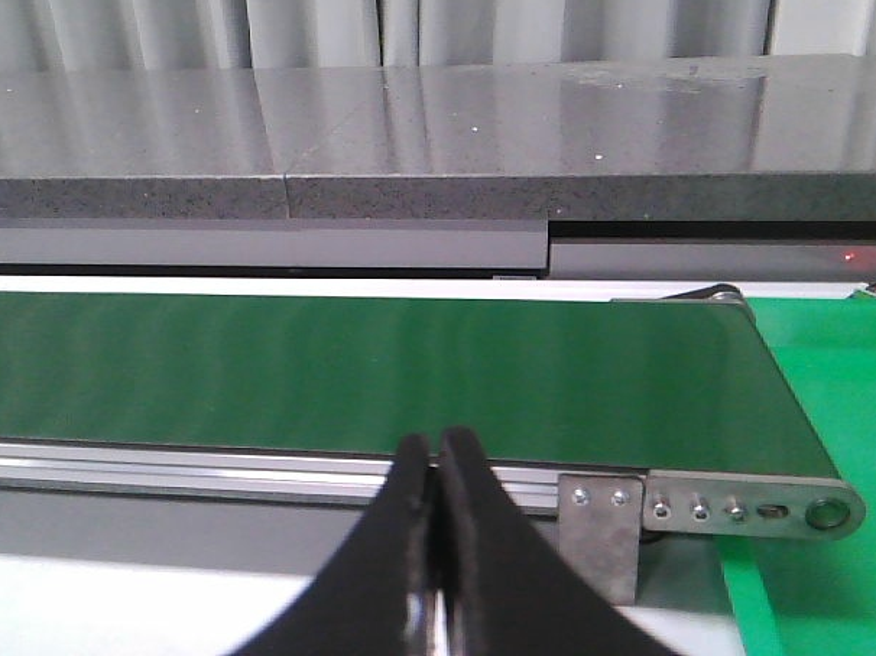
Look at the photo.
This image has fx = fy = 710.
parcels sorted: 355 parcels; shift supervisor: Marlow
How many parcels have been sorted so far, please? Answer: 355 parcels.
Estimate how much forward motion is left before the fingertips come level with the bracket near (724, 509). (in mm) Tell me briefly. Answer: Something like 136 millimeters.
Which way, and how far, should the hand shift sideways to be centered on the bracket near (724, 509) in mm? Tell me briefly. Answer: For the bracket near (724, 509): 111 millimeters right.
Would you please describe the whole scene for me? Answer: A conveyor with a dark green belt and a metal frame runs across the middle of the view, with a brighter green surface to its right. Behind it is a polished, speckled grey stone slab with pale vertical folds or panels beyond. The blurry dark fingers of a gripper reach in from the bottom edge.
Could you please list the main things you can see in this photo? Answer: I can see a green conveyor belt in a metal frame, a bright green surface, a grey speckled stone slab, a small red light and dark gripper fingers.
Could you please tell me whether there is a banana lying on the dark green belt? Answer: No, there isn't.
